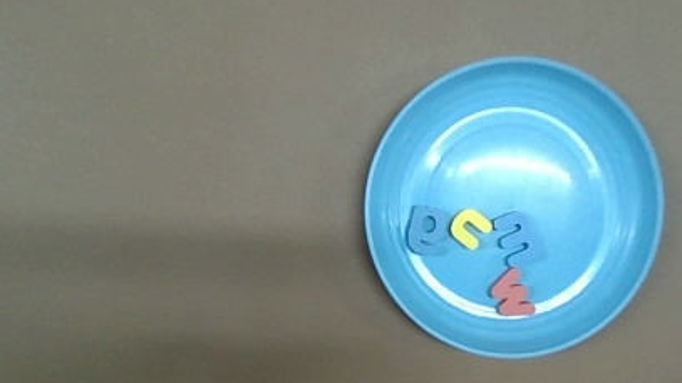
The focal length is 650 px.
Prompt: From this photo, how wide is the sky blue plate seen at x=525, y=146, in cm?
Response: That'd be about 19.5 centimeters.

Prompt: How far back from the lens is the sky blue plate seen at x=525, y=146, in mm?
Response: Approximately 438 millimeters.

